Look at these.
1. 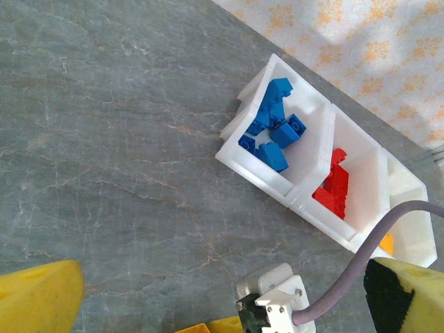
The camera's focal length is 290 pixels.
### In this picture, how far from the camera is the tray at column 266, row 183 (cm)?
36.3 centimetres

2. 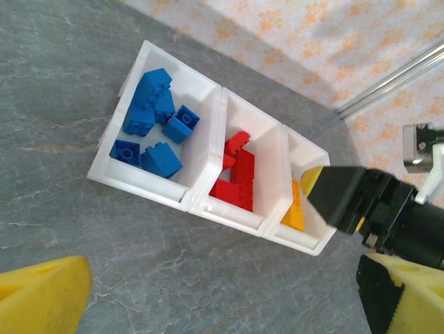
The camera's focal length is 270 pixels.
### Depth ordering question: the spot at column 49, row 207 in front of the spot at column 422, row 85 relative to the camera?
yes

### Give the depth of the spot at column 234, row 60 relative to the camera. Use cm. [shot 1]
49.4 centimetres

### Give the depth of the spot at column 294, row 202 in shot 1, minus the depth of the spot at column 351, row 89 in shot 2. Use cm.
-41.7 centimetres

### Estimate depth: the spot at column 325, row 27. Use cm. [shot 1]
58.6 centimetres

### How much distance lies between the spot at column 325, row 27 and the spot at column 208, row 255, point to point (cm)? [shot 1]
51.9 centimetres

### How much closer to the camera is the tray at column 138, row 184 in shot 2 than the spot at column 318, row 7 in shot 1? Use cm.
25.6 centimetres

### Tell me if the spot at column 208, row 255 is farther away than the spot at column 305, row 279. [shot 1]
no

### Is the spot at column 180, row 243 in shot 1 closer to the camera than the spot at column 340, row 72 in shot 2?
yes

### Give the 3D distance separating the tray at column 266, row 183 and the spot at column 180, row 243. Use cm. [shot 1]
13.0 centimetres

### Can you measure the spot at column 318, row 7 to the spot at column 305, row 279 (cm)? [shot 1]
49.5 centimetres

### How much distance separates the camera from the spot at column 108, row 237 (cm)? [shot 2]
29.2 centimetres

